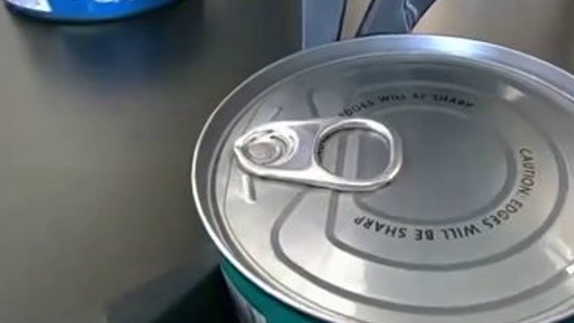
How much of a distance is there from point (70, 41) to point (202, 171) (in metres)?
0.13

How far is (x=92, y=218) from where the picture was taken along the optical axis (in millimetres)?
130

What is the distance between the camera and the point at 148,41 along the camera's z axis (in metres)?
0.20

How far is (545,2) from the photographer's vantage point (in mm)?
217

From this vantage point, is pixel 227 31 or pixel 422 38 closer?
pixel 422 38

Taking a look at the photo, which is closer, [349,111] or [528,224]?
[528,224]

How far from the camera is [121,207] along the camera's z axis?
5.22 inches

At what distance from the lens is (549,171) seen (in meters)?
0.08

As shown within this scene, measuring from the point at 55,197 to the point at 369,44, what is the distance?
8.7 cm

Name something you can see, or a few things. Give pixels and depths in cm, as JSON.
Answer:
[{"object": "short teal-labelled silver-lidded tuna tin", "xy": [430, 225], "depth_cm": 7.8}]

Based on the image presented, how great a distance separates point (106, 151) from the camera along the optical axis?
0.489 ft

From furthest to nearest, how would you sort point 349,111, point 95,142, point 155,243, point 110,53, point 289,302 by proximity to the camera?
point 110,53, point 95,142, point 155,243, point 349,111, point 289,302

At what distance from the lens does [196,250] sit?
0.12m

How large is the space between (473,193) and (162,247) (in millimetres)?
74

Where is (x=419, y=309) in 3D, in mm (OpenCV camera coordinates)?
(19, 21, 69)

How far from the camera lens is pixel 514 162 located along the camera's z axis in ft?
0.28

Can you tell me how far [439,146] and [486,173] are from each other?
0.033 ft

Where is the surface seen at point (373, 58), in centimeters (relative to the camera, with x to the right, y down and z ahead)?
(1.9, -2.3, 10.9)
